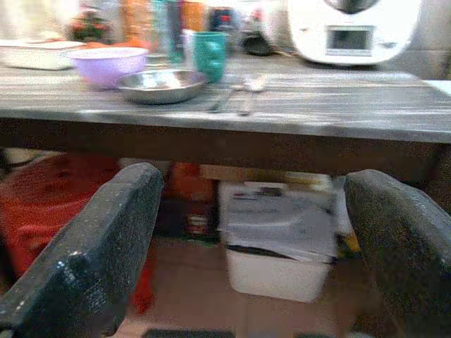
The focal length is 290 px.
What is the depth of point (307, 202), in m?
0.966
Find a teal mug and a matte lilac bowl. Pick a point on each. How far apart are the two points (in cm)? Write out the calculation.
Teal mug: pixel (210, 44), depth ≈ 51.5 cm
Matte lilac bowl: pixel (121, 59), depth ≈ 50.2 cm
Gap in the image plane ≈ 15.9 cm
Depth gap = 51.5 - 50.2 = 1.3 cm
Straight-line distance = sqrt(gap in the image plane^2 + depth gap^2) = sqrt(15.9^2 + 1.3^2) = 16.0 cm
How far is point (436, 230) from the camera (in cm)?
6.3
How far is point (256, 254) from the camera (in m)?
0.862
